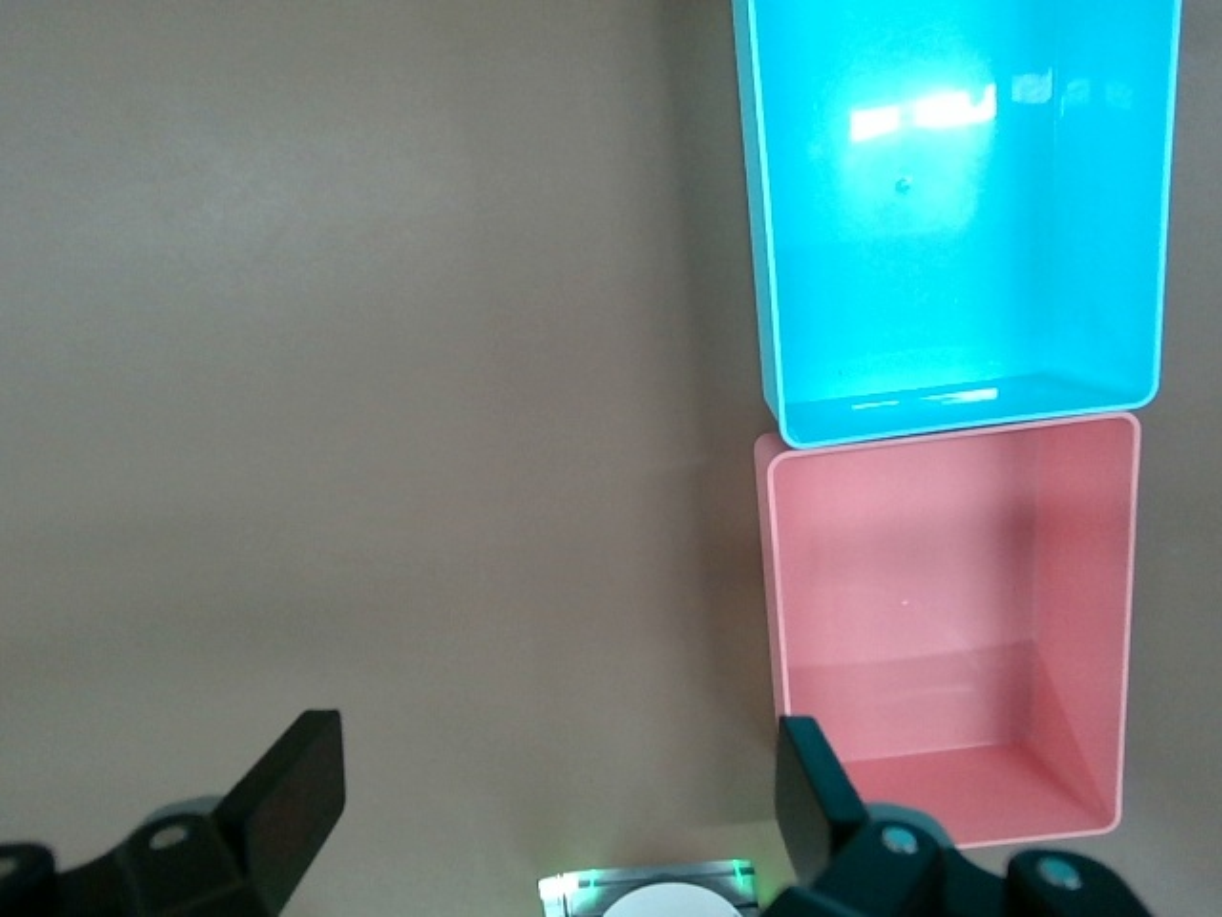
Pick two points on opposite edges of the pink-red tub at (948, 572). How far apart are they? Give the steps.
Actual size: about 25.4 cm
Edge pixels: (771, 646), (1130, 624)
Size in pixels = sqrt((1130 - 771)^2 + (646 - 624)^2) = 360 px
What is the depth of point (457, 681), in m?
0.612
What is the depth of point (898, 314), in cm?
55.2
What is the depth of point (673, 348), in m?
0.550
